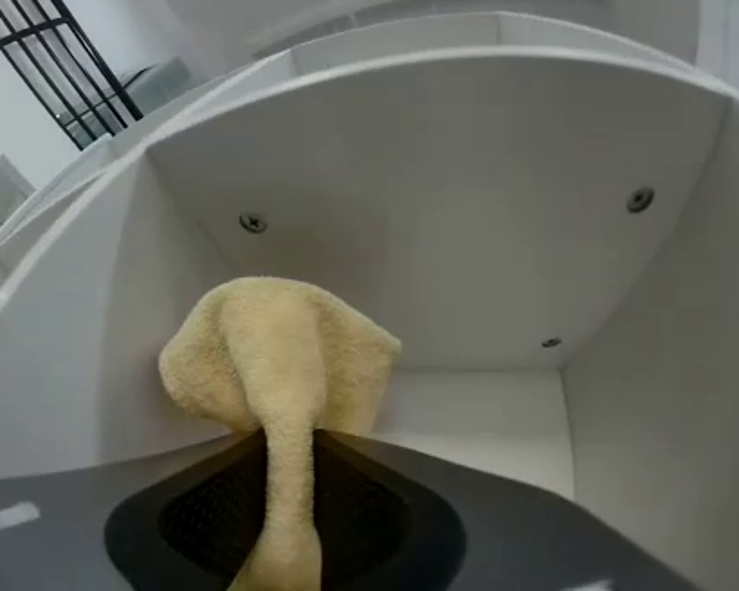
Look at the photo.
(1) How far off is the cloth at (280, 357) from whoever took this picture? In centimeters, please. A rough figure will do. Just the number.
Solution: 10
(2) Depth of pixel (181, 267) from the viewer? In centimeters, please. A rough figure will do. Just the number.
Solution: 11
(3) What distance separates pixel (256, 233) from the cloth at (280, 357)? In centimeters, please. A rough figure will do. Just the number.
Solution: 7
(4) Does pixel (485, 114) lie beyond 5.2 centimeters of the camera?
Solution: Yes
